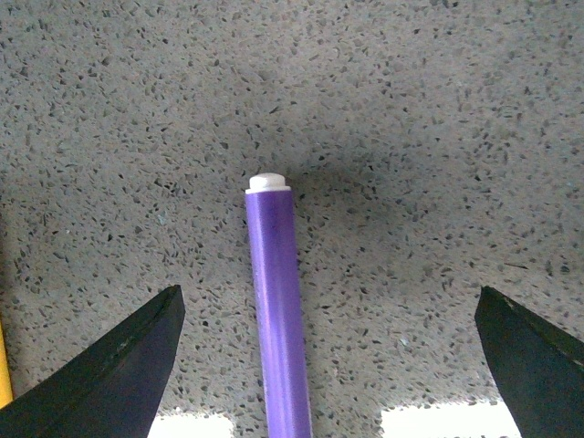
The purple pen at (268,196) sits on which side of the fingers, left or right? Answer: left
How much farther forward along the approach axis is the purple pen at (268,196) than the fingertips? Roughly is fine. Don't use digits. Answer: one inch
